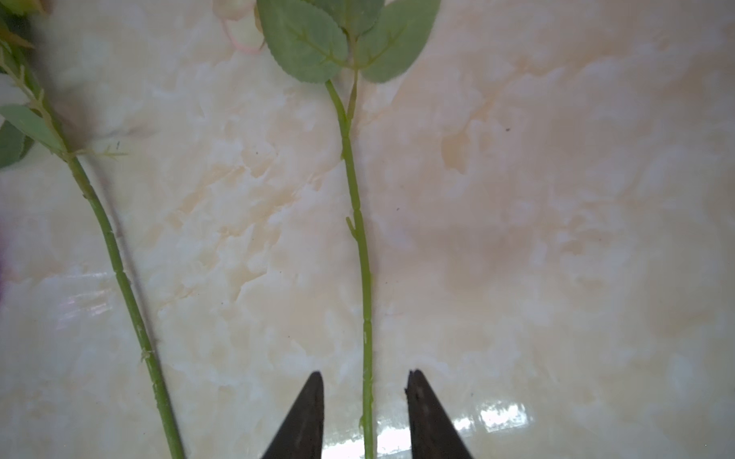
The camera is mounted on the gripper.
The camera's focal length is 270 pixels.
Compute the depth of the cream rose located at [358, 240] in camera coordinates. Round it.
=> ~15 cm
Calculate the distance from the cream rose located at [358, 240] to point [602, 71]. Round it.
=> ~15 cm
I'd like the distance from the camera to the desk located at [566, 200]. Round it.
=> ~14 cm
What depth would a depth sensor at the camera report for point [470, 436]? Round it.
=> ~14 cm
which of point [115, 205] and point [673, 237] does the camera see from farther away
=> Point [115, 205]
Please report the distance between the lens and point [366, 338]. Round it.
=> ~15 cm
